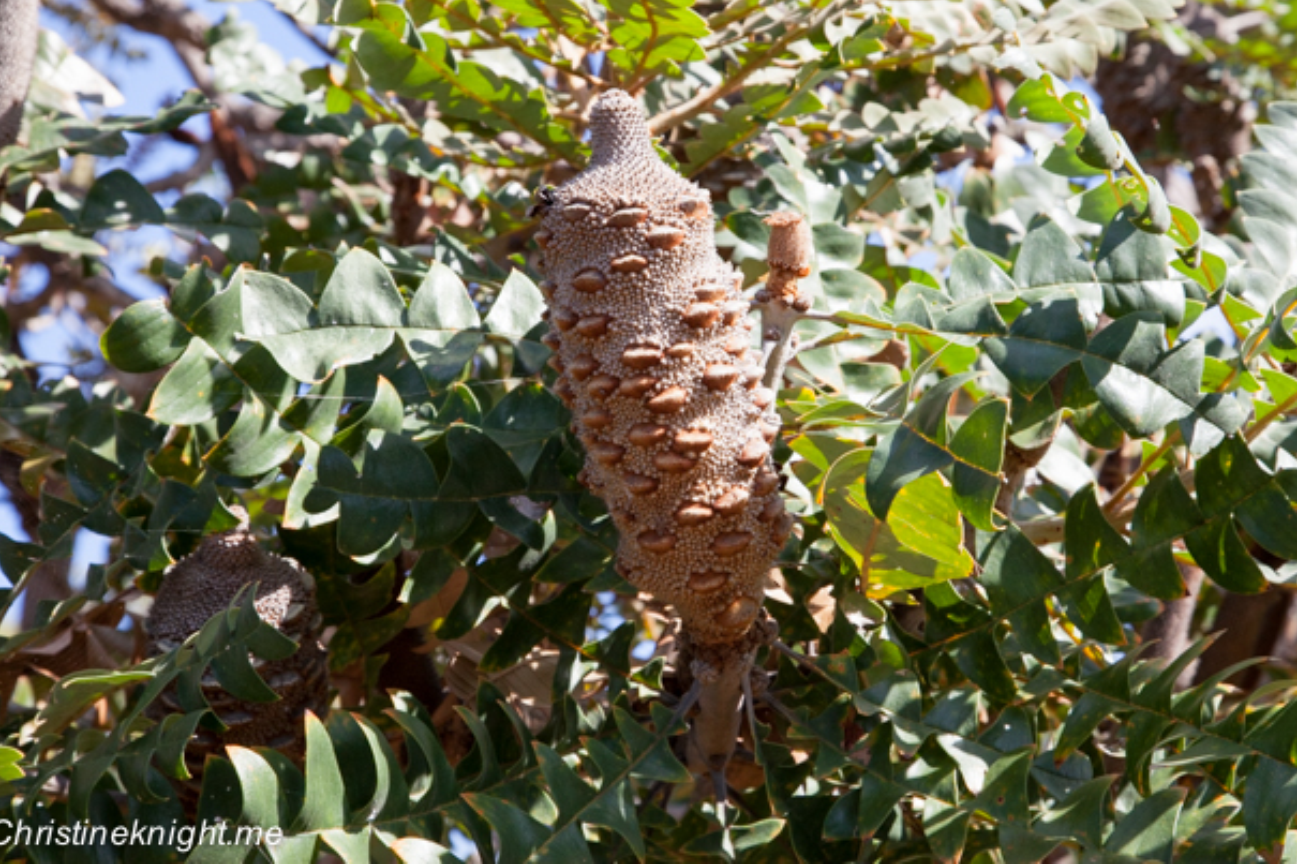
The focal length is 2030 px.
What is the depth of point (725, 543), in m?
0.528
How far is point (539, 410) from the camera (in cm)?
58.0
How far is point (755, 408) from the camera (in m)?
0.534
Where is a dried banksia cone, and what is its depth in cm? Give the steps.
Position in the image: (665, 399)
Endpoints: (601, 97), (723, 760)
Apparent span = √((723 − 601)² + (760 − 97)²) = 674 px
True span ≈ 17.5 cm
Distance from the camera = focal length × true span ÷ apparent span = 2030 × 17.5 ÷ 674 = 52.7 cm
